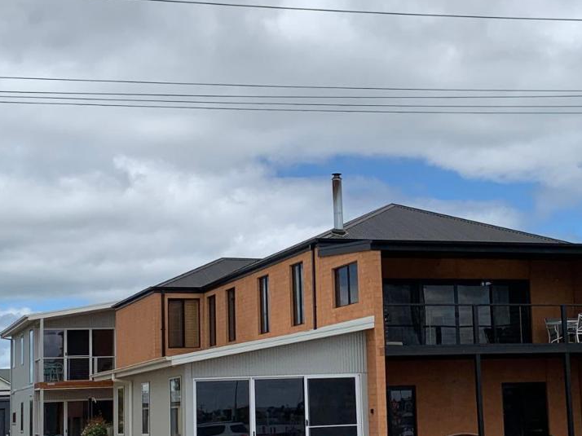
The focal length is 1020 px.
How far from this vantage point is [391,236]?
80.3ft

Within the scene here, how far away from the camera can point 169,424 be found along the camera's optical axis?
21056 millimetres

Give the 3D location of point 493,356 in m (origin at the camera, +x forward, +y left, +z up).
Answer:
(24.39, -4.91, -3.36)

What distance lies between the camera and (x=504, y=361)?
25609mm

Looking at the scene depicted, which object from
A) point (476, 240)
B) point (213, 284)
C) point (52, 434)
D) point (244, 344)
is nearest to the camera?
point (244, 344)

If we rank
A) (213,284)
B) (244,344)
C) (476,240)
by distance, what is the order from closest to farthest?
(244,344)
(476,240)
(213,284)

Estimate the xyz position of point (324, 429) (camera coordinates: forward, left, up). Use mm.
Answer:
(21009, -697, -4390)

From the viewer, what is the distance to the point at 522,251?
75.5 feet

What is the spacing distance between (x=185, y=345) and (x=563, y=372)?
12750 mm

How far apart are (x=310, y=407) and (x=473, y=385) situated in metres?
5.86

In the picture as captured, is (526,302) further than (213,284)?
No

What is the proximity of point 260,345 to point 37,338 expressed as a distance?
818 inches

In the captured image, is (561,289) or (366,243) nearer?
(366,243)

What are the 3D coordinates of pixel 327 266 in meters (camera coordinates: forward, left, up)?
(23.62, -0.84, -1.12)

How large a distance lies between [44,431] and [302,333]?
785 inches

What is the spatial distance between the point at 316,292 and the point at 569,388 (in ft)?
20.4

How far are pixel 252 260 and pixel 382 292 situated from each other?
1468 centimetres

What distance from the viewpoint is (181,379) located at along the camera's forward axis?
20408 mm

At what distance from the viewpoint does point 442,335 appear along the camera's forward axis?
2518 cm

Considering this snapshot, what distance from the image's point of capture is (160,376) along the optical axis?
21812 mm

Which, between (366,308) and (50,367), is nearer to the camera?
(366,308)

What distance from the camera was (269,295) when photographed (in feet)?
88.3

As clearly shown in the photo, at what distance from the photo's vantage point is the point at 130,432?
24056 millimetres
